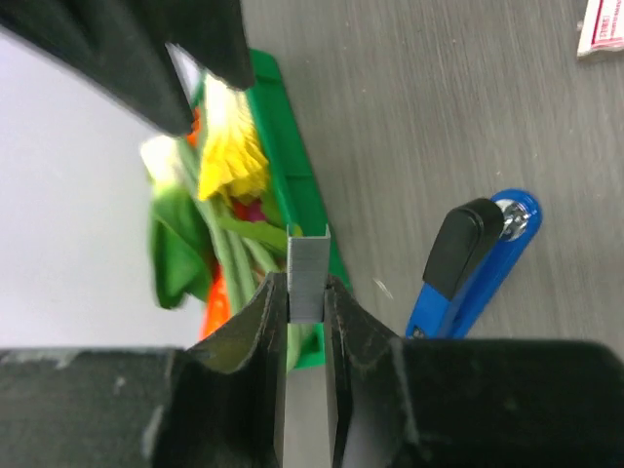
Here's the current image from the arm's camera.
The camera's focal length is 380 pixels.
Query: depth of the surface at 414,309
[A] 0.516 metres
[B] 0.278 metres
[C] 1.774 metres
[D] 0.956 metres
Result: B
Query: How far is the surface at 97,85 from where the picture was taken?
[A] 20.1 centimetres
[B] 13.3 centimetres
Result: B
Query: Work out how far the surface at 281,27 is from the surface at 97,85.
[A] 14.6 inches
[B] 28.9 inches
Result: A
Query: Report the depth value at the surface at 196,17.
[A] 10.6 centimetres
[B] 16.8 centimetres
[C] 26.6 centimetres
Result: B
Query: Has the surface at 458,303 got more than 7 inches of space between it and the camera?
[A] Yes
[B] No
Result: A
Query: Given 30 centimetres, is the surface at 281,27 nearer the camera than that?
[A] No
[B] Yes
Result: A
